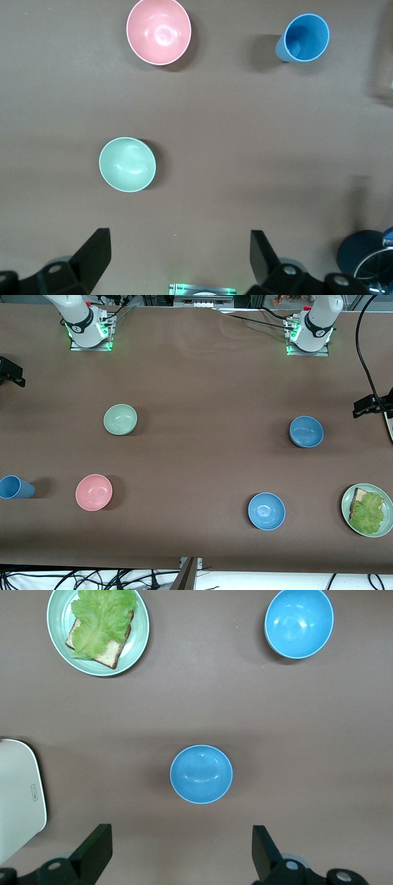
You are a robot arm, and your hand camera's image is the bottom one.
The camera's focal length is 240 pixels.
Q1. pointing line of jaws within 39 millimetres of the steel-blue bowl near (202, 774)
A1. No

